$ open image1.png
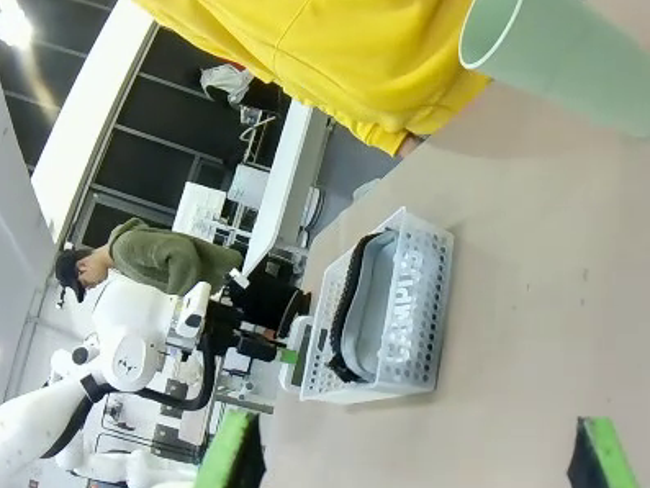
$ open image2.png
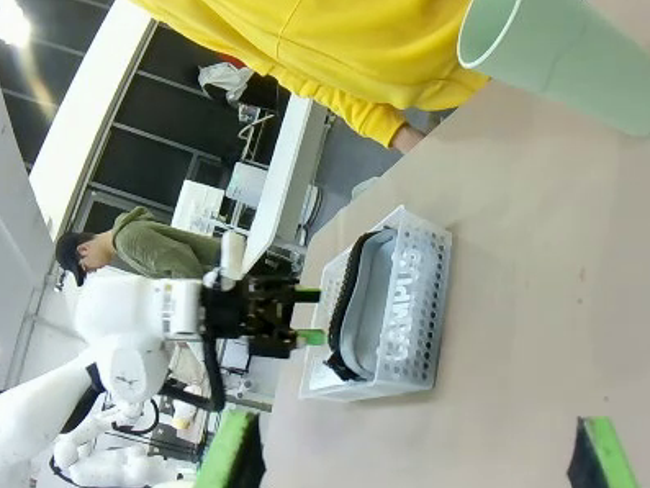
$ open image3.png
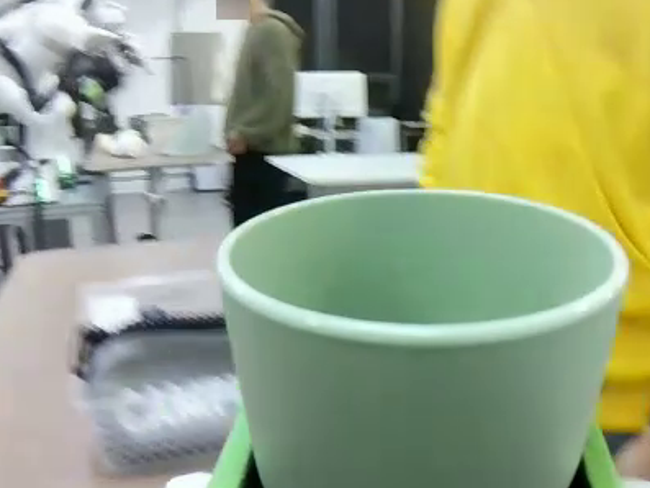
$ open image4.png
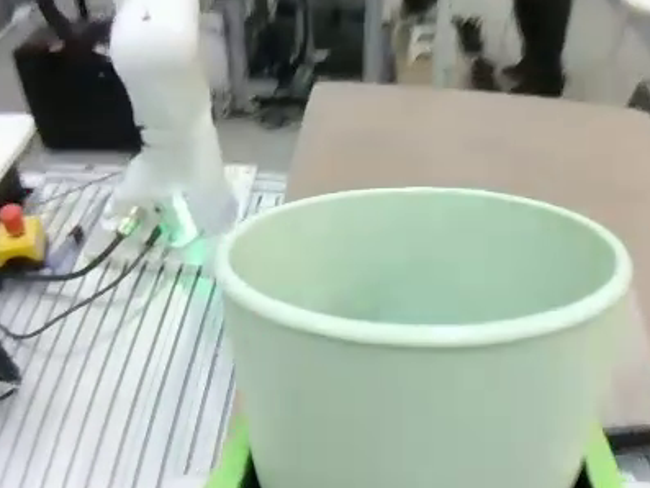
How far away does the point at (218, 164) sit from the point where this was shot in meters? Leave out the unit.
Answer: 0.880
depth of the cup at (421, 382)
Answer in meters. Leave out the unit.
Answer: 0.073
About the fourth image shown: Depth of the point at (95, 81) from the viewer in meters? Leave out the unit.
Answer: 2.083
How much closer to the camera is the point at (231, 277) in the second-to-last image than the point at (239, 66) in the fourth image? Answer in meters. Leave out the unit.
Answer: 2.215
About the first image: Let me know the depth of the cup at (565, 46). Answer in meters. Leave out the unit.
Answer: 0.355
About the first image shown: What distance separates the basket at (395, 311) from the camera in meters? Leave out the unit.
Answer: 0.648
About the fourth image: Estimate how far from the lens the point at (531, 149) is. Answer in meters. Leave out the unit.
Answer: 0.833
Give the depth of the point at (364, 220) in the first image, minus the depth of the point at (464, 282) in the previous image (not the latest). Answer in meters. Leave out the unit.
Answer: 0.924
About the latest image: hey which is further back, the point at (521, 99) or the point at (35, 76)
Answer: point at (35, 76)
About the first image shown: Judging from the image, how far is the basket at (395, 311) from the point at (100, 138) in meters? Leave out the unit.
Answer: 6.559
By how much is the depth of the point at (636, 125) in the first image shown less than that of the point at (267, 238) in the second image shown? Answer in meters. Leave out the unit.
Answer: 1.763
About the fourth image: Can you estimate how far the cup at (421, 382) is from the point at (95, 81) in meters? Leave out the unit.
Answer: 2.291
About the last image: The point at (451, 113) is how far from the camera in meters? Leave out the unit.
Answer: 0.904
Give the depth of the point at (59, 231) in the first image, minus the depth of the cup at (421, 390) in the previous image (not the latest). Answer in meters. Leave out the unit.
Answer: 6.151
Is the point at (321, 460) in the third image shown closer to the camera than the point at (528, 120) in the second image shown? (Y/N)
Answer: Y
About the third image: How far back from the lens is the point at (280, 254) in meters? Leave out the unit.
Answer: 0.126
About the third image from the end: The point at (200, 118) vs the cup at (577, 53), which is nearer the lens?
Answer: cup at (577, 53)
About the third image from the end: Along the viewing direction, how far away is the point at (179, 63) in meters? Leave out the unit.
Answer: 6.481
